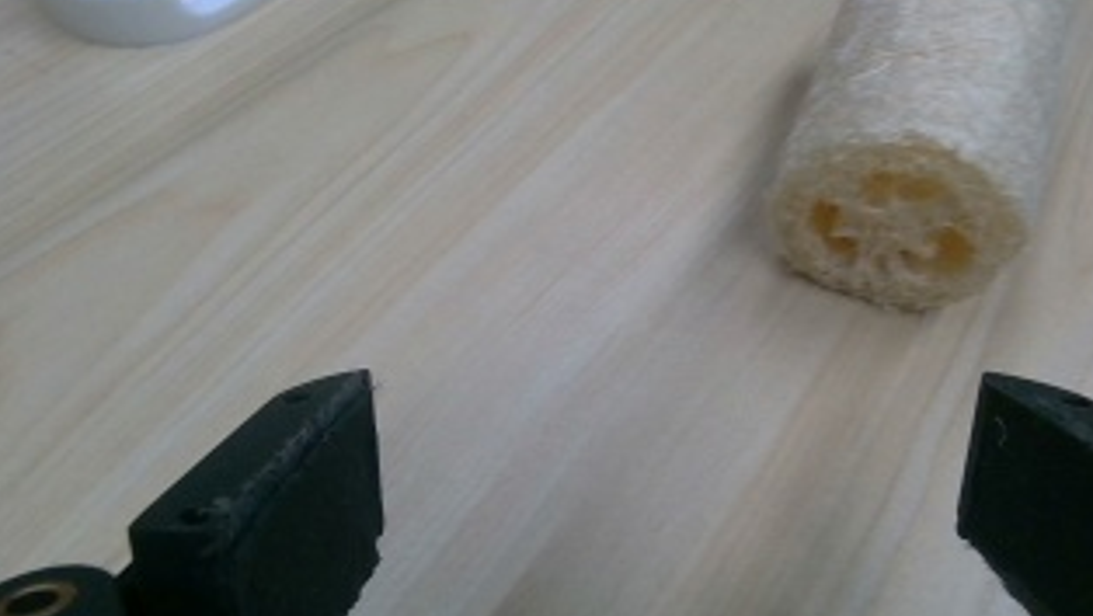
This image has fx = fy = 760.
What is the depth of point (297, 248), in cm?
17.1
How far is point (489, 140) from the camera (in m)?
0.190
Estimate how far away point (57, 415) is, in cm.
14.9
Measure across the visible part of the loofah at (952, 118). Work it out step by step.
Real size ≈ 4.5 cm
Edges: (817, 73), (1048, 150)
Size in the image = √((1048 - 817)² + (150 - 73)²) = 243 px
